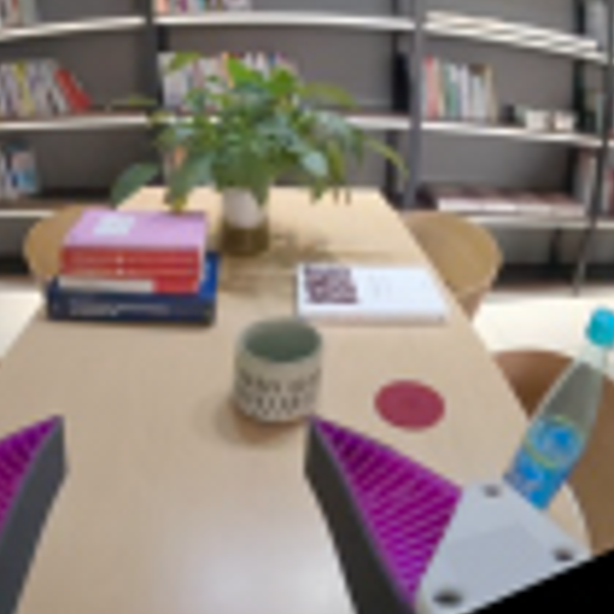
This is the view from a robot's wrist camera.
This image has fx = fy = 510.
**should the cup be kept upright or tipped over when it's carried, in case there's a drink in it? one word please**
upright

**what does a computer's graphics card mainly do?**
it mainly renders the images and video shown on the screen.

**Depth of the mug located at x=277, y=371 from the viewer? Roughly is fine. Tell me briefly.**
0.5 meters, roughly.

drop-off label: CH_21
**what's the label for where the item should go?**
it should go to CH_21.

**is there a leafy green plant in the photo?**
yes, there's a leafy green plant on the table.

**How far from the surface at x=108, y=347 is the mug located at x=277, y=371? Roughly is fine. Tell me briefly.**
Roughly 0.3 meters in a straight line.

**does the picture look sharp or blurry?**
it looks fairly blurry, with little fine detail.

